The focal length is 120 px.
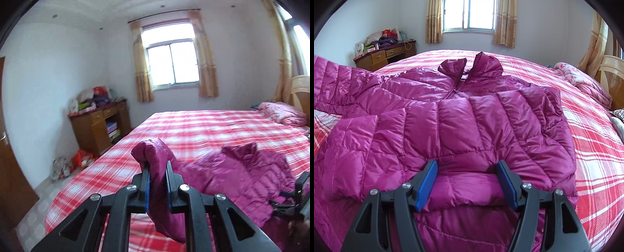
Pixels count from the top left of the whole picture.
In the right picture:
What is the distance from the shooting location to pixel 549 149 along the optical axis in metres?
0.115

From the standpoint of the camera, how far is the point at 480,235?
2.68 inches

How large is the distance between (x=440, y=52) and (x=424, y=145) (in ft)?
3.730

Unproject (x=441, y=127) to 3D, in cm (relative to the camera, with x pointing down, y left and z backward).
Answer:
(-0.6, 2.8, -13.9)

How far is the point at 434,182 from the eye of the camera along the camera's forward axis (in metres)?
0.102

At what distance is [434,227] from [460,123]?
0.115m

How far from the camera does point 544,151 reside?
11.5 cm

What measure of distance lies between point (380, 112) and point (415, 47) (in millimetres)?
2539

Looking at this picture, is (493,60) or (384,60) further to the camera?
(384,60)

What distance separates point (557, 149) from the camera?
0.107 meters

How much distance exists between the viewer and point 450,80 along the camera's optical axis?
26.3 cm

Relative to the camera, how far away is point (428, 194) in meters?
0.083

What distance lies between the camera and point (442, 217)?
0.080 meters

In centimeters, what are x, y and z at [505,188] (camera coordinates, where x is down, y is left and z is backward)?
(4.5, -3.3, -8.5)

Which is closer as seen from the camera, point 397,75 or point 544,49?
point 397,75
